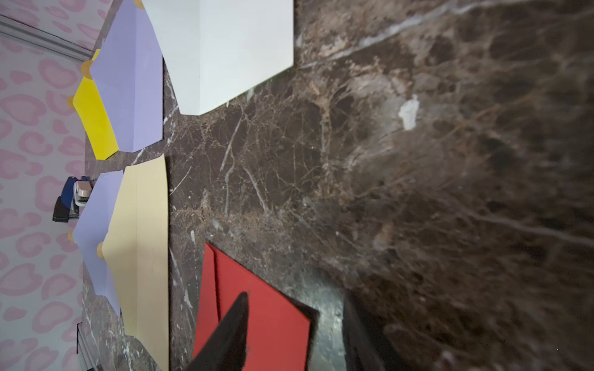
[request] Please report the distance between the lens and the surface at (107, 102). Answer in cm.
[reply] 29.9
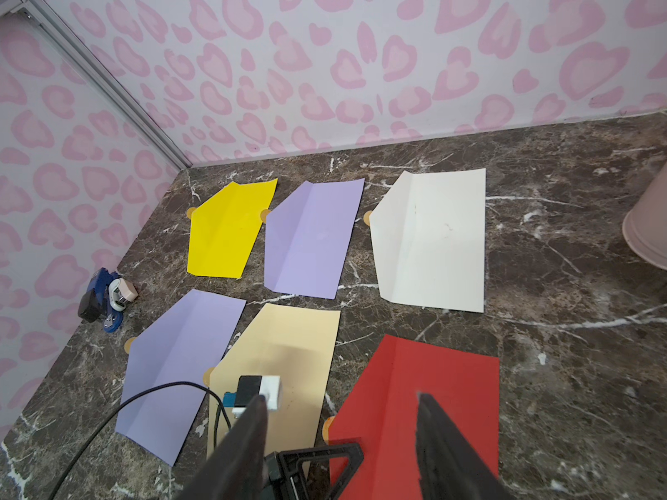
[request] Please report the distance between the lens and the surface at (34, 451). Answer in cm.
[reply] 46.7
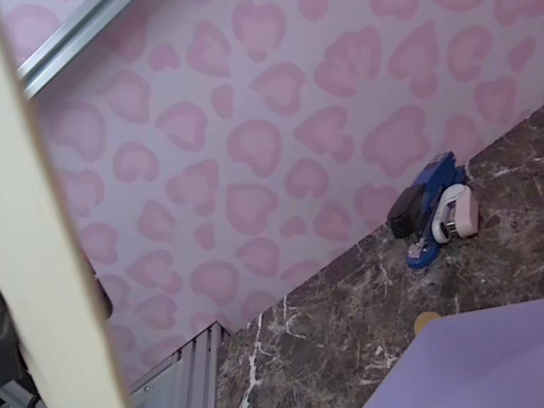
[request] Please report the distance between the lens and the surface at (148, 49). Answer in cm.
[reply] 64.4
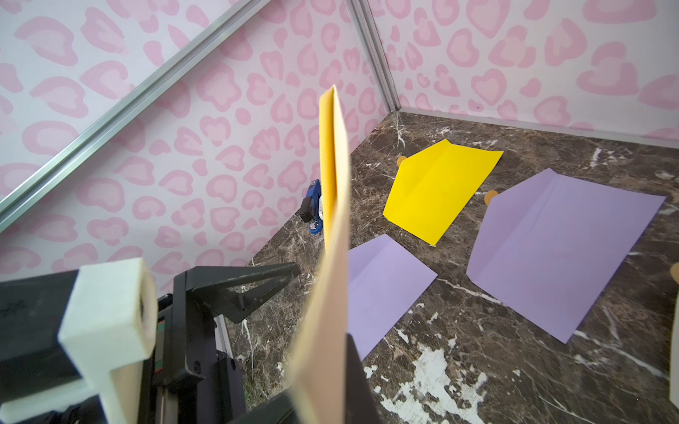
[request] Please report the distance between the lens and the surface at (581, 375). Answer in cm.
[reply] 25.3
